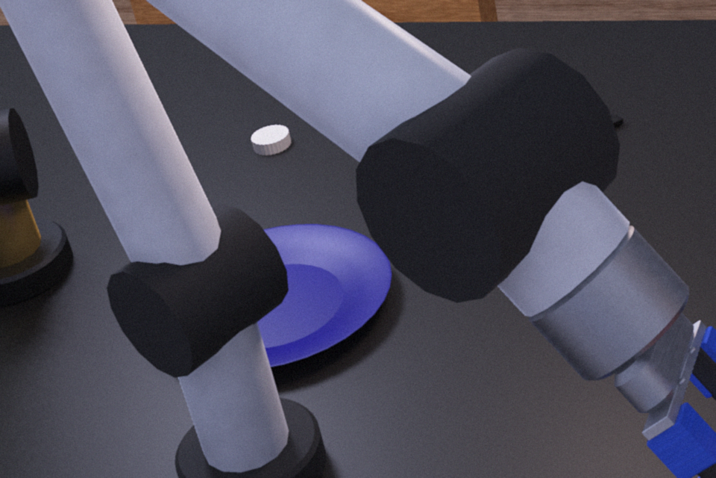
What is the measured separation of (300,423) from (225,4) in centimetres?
49.1

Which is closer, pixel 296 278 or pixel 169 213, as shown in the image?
pixel 169 213

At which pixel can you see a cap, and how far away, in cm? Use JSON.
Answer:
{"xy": [271, 140], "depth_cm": 164.8}

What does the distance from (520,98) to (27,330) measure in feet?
2.852

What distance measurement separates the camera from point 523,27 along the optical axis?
1813 mm

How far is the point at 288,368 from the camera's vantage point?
128.5 cm

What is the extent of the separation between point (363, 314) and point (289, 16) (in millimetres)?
596

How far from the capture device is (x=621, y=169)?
146.7cm

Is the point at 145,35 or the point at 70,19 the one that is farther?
the point at 145,35

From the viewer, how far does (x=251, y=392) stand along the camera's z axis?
3.567 feet

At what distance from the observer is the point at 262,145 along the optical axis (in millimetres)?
1644

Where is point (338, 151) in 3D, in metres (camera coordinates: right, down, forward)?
(-0.024, -0.104, 1.622)

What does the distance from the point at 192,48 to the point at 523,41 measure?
0.498 m

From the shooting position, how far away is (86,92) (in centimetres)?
97.1

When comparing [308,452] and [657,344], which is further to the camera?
[308,452]

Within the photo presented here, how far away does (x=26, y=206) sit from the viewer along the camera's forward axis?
147.8 cm

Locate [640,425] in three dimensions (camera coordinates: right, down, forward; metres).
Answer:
(0.236, 0.155, 1.128)

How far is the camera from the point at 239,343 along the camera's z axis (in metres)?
1.062
